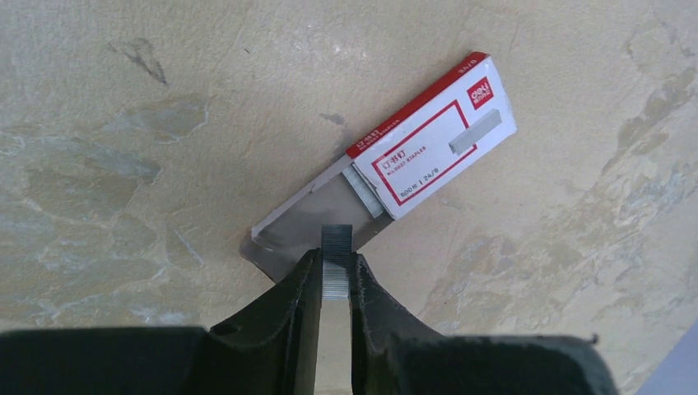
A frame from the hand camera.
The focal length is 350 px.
* **length (the small red-and-white cardboard box at (454, 123)):** 2.7 in
* **dist the small red-and-white cardboard box at (454, 123) to the metal staple channel at (335, 232):** 2.6 in
* **distance camera to the small red-and-white cardboard box at (454, 123):** 5.7 in
